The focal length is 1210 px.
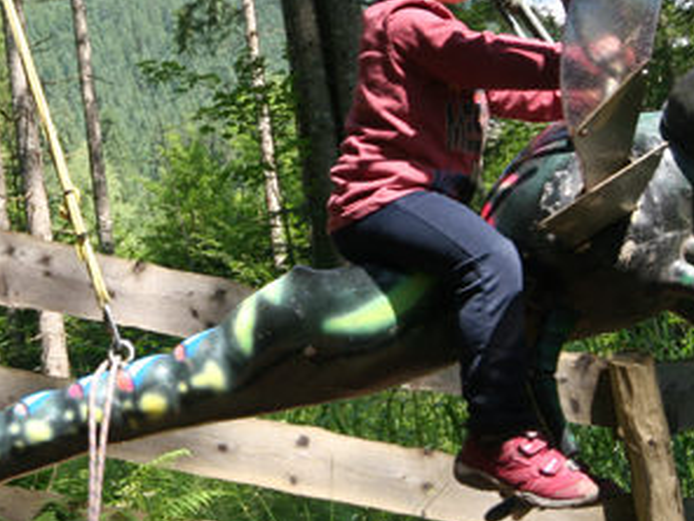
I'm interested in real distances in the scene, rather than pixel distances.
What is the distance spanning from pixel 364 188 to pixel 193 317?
2.54m

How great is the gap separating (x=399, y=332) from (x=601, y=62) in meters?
0.46

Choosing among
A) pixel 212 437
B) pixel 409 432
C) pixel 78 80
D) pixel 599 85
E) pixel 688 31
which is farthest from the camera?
pixel 78 80

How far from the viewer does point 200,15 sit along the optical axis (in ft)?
60.9

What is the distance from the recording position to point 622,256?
1742 mm

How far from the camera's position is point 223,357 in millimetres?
1723

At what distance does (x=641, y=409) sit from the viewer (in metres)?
4.34

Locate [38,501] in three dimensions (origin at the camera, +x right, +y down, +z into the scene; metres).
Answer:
(-1.18, 0.93, 4.56)

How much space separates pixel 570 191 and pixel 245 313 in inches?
19.2

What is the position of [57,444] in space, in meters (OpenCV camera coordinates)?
(-0.41, 0.26, 1.70)

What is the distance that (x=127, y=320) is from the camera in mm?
4289

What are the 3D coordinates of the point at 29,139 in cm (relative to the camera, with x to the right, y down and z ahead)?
(-368, -140, 1368)

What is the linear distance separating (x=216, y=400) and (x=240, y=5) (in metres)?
17.4

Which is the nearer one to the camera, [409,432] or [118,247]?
[409,432]

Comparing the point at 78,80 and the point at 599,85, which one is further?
the point at 78,80

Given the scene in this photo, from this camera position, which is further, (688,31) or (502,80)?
(688,31)

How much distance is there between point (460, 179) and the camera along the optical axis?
1925mm

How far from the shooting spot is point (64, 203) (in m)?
1.93

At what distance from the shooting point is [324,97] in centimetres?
727

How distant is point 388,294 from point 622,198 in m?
0.35

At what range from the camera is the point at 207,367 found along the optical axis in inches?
67.7

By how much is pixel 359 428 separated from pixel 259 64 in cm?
536

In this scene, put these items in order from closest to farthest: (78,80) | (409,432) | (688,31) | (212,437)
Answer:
1. (212,437)
2. (409,432)
3. (688,31)
4. (78,80)
